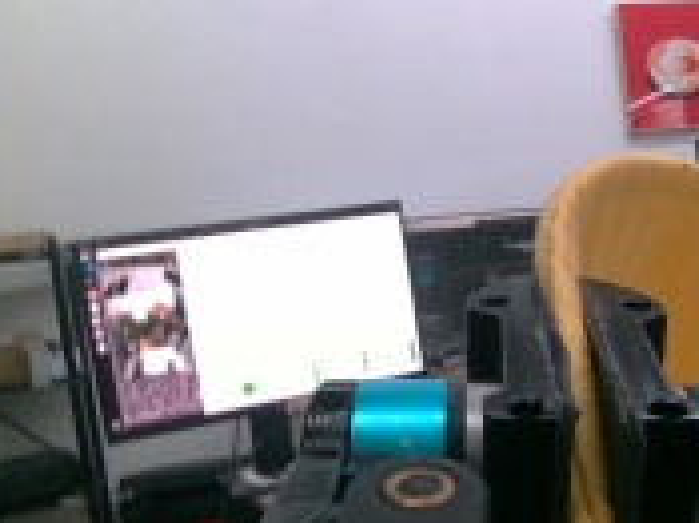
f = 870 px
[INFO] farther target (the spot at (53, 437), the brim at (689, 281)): The spot at (53, 437).
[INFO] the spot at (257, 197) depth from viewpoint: 3.09 meters.
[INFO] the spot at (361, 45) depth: 3.17 meters.
